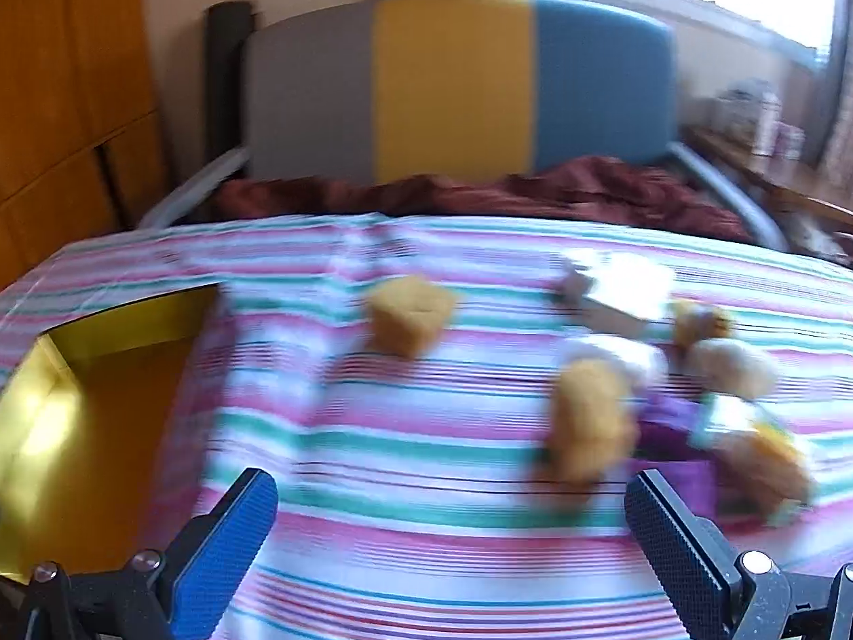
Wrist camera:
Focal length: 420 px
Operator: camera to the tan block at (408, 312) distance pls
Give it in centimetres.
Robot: 31.0 centimetres.
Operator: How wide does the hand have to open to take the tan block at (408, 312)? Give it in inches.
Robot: Roughly 2.5 inches.
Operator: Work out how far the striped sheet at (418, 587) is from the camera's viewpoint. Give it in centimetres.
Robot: It's 19.2 centimetres away.
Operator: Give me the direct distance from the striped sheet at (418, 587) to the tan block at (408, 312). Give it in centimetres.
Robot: Around 19.2 centimetres.
